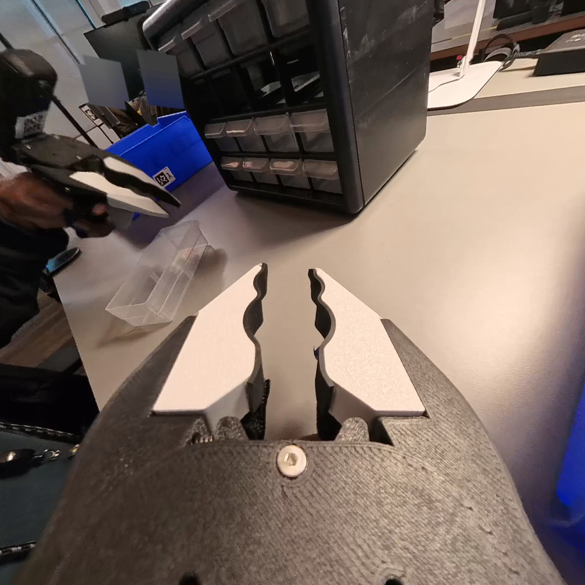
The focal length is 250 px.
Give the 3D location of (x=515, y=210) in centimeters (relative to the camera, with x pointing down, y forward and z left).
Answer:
(-7.1, 21.5, -19.6)

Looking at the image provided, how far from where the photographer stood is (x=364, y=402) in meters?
0.066

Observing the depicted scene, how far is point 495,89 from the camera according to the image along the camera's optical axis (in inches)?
14.42

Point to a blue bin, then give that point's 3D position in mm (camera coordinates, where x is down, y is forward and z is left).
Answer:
(164, 148), at (-298, 508, 265)

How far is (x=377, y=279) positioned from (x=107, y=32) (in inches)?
264.64

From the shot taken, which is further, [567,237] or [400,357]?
[567,237]

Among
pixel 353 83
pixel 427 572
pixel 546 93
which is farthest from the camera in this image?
pixel 546 93

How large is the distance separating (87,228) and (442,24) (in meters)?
2.336

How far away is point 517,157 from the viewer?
257 millimetres

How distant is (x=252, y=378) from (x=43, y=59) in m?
0.383

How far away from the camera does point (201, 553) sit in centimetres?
3.9

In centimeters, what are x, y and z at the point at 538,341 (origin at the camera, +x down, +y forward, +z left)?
(2.9, 14.9, -14.9)

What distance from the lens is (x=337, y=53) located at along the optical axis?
17.6 centimetres

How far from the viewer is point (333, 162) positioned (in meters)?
0.253

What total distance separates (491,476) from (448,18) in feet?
7.429

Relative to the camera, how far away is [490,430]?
0.130 metres

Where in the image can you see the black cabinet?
(380, 111)

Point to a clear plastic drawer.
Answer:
[158,275]

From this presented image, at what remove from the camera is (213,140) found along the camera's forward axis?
370 millimetres

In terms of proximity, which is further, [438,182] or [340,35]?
[438,182]
